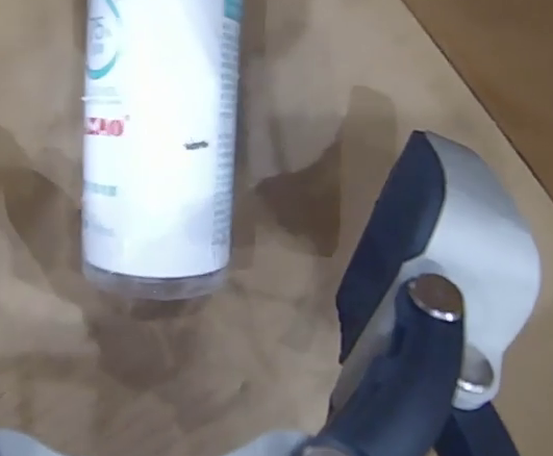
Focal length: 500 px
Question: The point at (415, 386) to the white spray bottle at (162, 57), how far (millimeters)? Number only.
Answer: 79

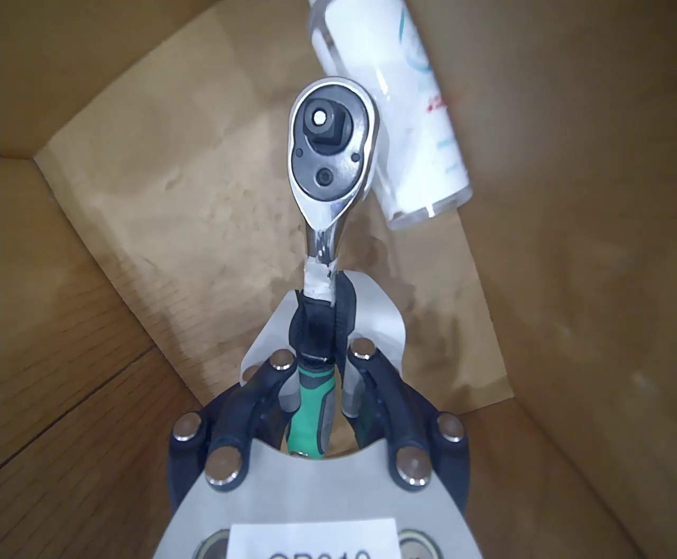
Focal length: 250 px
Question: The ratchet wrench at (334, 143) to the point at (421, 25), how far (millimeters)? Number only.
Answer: 64

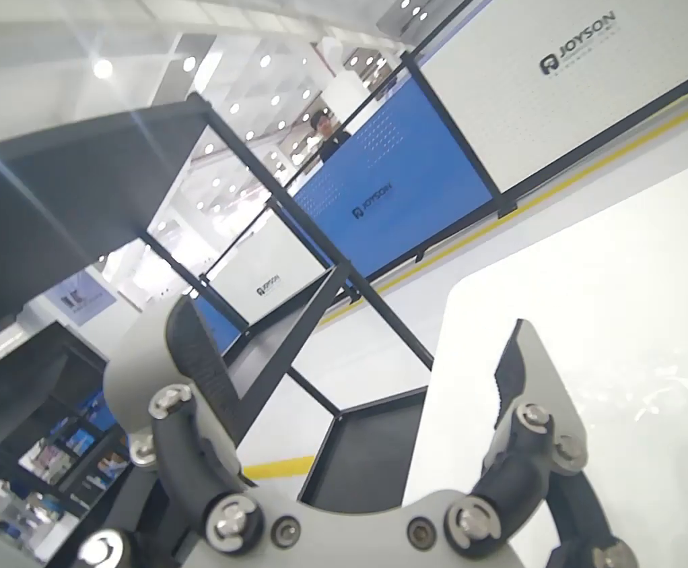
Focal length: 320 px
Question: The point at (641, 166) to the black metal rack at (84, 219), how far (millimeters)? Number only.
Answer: 2042

